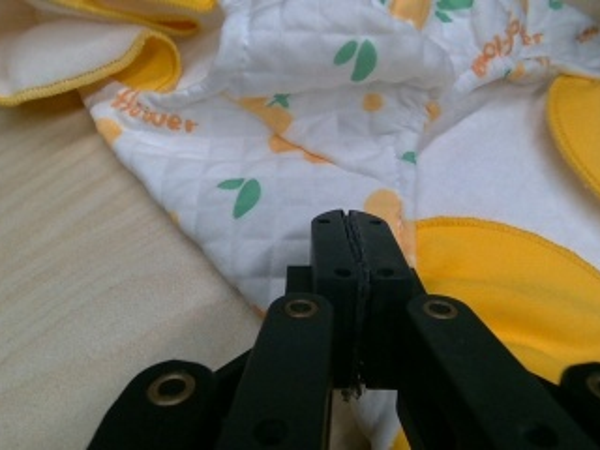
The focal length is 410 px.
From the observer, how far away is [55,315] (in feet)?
0.380

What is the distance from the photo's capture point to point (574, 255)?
4.89 inches

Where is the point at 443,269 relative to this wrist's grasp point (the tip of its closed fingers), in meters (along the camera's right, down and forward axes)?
(0.029, 0.005, 0.004)

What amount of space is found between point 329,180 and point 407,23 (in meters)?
0.063

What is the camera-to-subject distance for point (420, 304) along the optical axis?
72mm

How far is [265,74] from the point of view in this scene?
0.134 m

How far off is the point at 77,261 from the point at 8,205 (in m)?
0.031

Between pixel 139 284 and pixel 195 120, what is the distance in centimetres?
5.8

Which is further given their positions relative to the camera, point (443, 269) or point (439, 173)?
point (439, 173)

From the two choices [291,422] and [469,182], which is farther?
[469,182]

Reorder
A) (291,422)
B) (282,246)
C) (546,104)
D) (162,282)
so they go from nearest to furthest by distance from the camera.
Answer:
(291,422) < (282,246) < (162,282) < (546,104)

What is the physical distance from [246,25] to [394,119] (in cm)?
5.8

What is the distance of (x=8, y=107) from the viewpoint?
0.146 meters

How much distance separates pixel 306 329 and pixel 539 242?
0.316ft

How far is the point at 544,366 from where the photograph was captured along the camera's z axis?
0.313ft

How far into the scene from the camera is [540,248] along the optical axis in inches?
4.91

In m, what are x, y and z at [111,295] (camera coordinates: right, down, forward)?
(-0.054, 0.020, 0.119)

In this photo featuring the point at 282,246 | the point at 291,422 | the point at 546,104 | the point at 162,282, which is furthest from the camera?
the point at 546,104

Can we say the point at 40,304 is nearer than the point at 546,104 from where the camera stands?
Yes

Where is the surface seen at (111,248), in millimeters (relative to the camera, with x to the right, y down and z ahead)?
(-57, 7, 125)

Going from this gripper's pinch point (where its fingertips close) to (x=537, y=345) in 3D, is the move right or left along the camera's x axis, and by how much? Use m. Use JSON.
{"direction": "right", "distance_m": 0.053}

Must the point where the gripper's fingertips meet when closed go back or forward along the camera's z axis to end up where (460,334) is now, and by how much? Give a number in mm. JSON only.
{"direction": "back", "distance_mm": 49}

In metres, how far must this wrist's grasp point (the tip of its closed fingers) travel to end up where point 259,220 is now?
0.026

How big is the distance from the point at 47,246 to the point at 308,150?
3.39 inches

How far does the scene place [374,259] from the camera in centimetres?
8.3

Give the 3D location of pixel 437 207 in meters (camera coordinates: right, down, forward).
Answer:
(0.045, -0.006, 0.133)

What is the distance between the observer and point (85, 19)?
14.4cm
